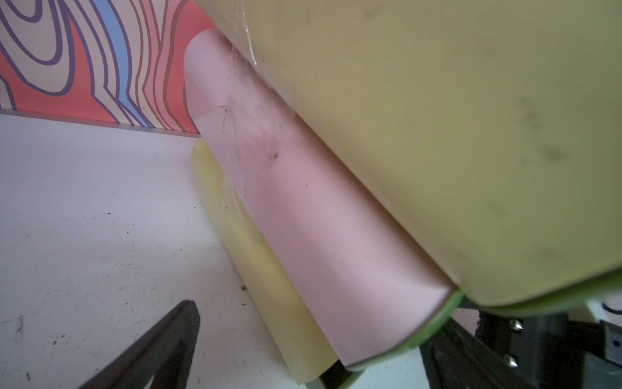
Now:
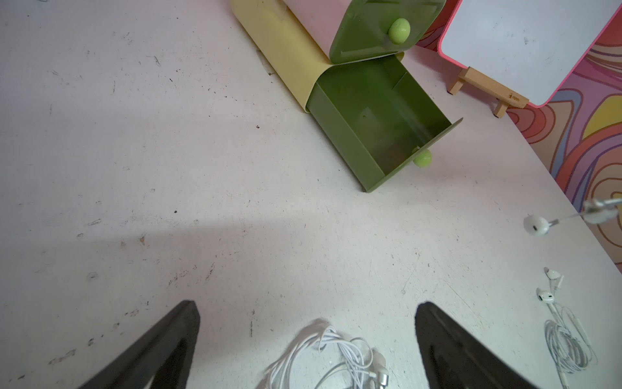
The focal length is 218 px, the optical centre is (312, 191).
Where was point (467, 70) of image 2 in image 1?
hidden
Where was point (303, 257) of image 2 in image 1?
out of view
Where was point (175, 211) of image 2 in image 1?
out of view
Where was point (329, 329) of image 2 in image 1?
out of view
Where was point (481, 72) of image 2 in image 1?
hidden
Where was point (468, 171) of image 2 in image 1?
out of view
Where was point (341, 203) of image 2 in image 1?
out of view
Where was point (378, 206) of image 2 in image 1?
out of view
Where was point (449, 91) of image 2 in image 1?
hidden
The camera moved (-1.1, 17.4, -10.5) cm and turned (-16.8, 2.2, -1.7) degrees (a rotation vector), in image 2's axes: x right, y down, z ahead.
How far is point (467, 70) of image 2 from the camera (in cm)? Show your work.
In image 1: hidden, so can't triangulate
Depth ≈ 46.6 cm
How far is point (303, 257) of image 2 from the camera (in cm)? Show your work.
In image 1: out of view, so can't triangulate
Depth ≈ 21.4 cm
